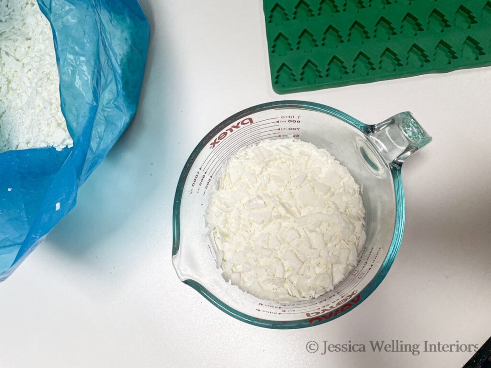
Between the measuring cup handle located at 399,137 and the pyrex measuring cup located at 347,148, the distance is 0.05 metres.
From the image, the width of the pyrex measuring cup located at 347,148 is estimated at 0.16 metres.
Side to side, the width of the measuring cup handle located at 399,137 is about 0.03 metres.
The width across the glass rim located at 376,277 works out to 0.16 metres.
